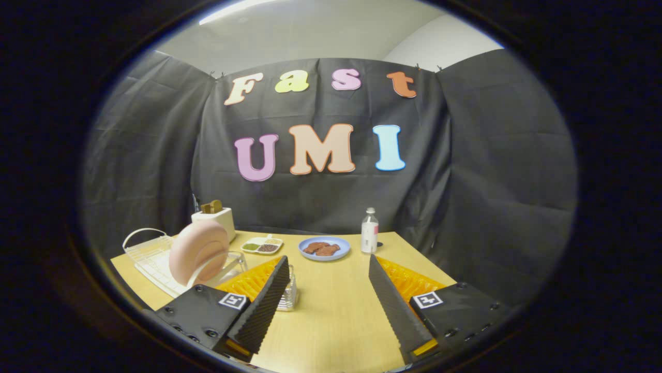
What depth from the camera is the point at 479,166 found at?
2.023ft

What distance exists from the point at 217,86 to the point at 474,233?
6.889 feet

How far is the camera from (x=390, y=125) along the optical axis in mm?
882

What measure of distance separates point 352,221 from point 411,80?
3.921 feet

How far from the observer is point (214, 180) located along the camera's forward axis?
0.92 meters

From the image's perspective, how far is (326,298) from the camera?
0.33 m

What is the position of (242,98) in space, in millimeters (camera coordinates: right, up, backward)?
(-662, 769, -888)

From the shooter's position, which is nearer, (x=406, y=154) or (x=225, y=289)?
(x=225, y=289)

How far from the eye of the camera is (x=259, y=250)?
1.898 feet

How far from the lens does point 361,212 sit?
0.92 meters

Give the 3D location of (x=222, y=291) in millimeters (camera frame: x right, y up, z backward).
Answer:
(-66, -65, -64)

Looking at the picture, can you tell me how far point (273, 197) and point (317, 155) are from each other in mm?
376

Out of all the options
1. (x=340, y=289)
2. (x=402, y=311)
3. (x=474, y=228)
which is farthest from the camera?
(x=474, y=228)

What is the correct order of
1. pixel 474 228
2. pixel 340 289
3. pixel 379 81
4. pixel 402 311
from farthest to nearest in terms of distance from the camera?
1. pixel 379 81
2. pixel 474 228
3. pixel 340 289
4. pixel 402 311

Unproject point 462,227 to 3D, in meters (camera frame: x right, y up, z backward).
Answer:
(0.699, -0.220, -0.732)

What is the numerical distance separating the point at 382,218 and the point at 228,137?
1.14 metres

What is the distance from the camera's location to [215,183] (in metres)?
0.93

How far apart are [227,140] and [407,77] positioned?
1342mm

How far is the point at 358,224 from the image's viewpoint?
3.023 ft

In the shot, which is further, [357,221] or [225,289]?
[357,221]

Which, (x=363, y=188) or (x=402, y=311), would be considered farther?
(x=363, y=188)

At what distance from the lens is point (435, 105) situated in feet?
2.59

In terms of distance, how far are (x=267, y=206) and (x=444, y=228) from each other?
3.572 ft
